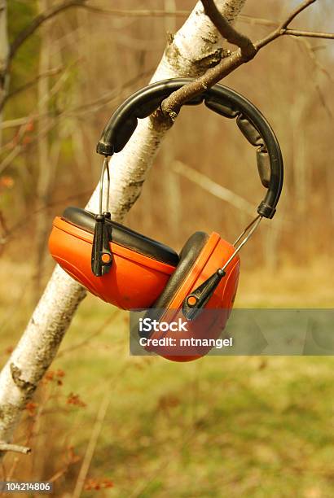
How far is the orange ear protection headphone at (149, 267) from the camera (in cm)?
162.5
